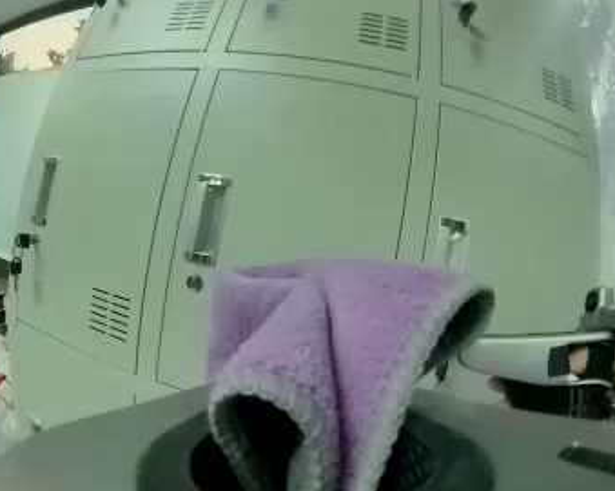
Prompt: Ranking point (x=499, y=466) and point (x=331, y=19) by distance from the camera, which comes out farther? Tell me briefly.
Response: Of the pair point (x=499, y=466) and point (x=331, y=19), the one farther out is point (x=331, y=19).

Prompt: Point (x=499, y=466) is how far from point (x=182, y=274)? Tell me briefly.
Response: The actual distance between point (x=182, y=274) and point (x=499, y=466) is close to 32.8 cm.

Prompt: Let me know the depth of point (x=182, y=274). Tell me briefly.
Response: From where the picture was taken, point (x=182, y=274) is about 30.9 cm away.

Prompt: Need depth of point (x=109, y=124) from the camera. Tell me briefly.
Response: Point (x=109, y=124) sits 31.7 cm from the camera.

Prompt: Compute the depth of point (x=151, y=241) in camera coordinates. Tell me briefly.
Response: The depth of point (x=151, y=241) is 31.1 cm.

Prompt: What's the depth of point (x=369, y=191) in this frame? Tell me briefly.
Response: Looking through the camera, point (x=369, y=191) is about 30.6 cm away.

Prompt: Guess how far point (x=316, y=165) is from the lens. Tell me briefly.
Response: The camera sees point (x=316, y=165) at a depth of 30.9 cm.

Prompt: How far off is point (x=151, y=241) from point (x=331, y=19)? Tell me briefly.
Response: A string stretched from point (x=331, y=19) to point (x=151, y=241) would measure 38.6 cm.

